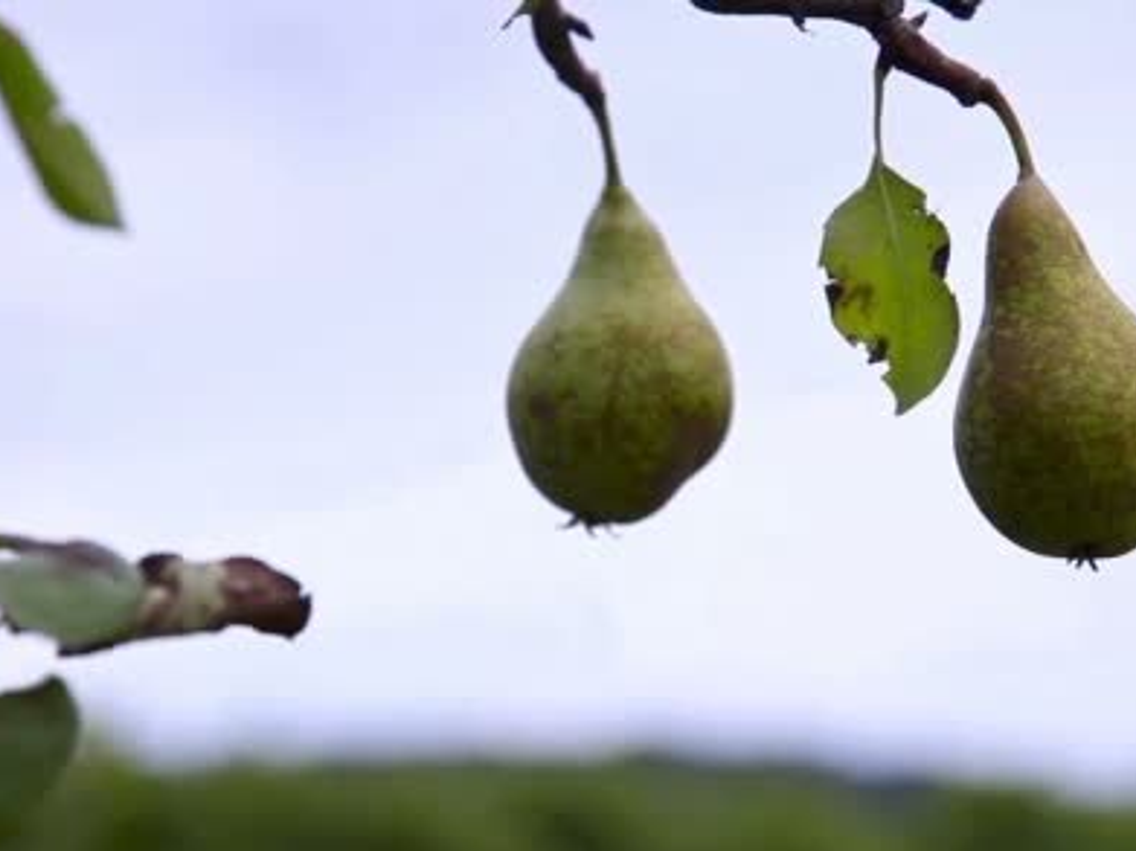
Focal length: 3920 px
[request] 200 centimetres: is the surface at (x=1096, y=405) farther than that from the camera? Write 1 for yes and 0 for no.
[reply] 0
[request] 180 centimetres: is the hanging pear seen at (x=1067, y=396) farther than that from the camera? Write 1 for yes and 0 for no.
[reply] 0
[request] 50 centimetres: is the green leaf seen at (x=893, y=283) farther than that from the camera? Write 1 for yes and 0 for no.
[reply] 1
[request] 50 centimetres: is the surface at (x=620, y=230) farther than that from the camera? Write 1 for yes and 0 for no.
[reply] 1
[request] 63 centimetres: is the surface at (x=922, y=318) farther than that from the camera? Write 1 for yes and 0 for no.
[reply] 1
